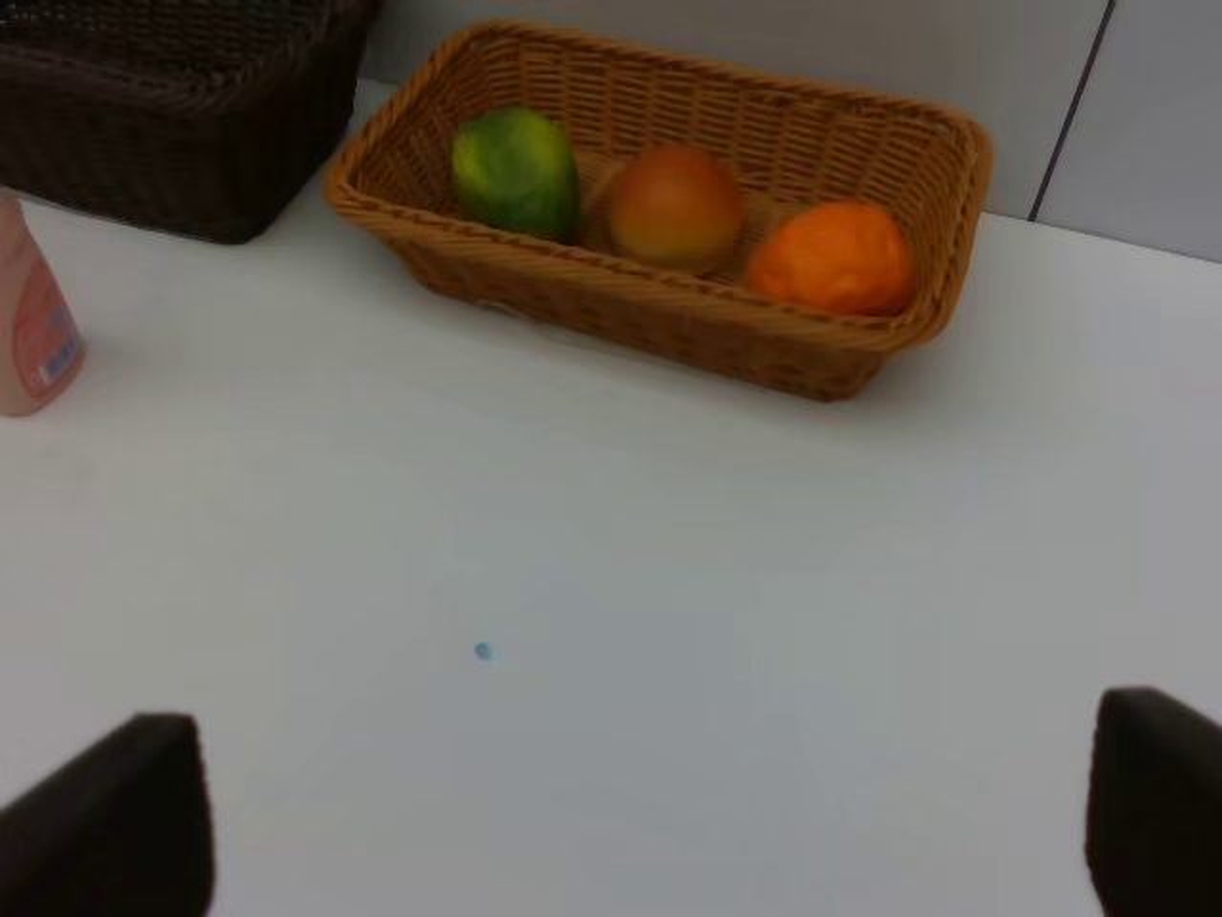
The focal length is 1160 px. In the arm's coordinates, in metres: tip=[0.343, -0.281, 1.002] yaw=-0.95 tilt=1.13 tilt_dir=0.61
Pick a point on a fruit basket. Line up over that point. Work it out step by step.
Fruit basket: at (659, 321)
Going straight down, the gripper lands: below the image
Error right in the image ≈ 0.036 m
Error up in the image ≈ 0.337 m
Image right, in the arm's axes = (cos(yaw), sin(yaw)) = (cos(-0.95), sin(-0.95)) = (0.582, -0.813)
Image up, in the arm's axes = (-sin(yaw), cos(yaw)) = (0.813, 0.582)
Move = error right · image right + error up · image up = 0.036 · (0.582, -0.813) + 0.337 · (0.813, 0.582) = (0.295, 0.167) m
New position = tip + move = (0.343, -0.281) + (0.295, 0.167) = (0.638, -0.114) m
Distance to move = √(0.295² + 0.167²) = 0.339 m
Lined up already (within 0.02 m)? 0.339 ≥ 0.02, so no
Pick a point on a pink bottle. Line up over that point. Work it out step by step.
Pink bottle: at (29, 316)
Going straight down, the gripper lands: below the image
Error right in the image ≈ -0.224 m
Error up in the image ≈ 0.311 m
Image right, in the arm's axes = (cos(yaw), sin(yaw)) = (cos(-0.95), sin(-0.95)) = (0.582, -0.813)
Image up, in the arm's axes = (-sin(yaw), cos(yaw)) = (0.813, 0.582)
Move = error right · image right + error up · image up = -0.224 · (0.582, -0.813) + 0.311 · (0.813, 0.582) = (0.122, 0.363) m
New position = tip + move = (0.343, -0.281) + (0.122, 0.363) = (0.465, 0.082) m
Distance to move = √(0.122² + 0.363²) = 0.383 m
Lined up already (within 0.02 m)? 0.383 ≥ 0.02, so no
